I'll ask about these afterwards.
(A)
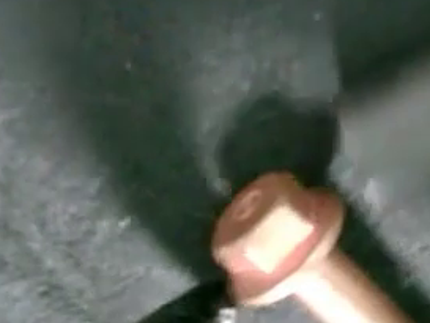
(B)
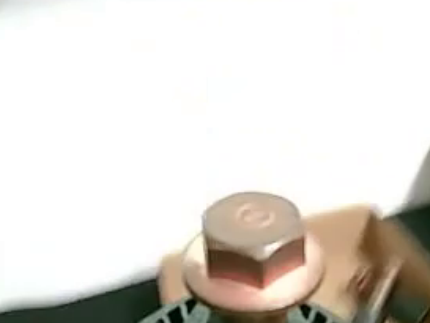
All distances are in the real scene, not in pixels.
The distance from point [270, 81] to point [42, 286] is 8.1 inches.
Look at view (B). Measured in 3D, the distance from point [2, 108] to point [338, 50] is 8.2 inches.
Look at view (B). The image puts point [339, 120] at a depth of 19.0 inches.
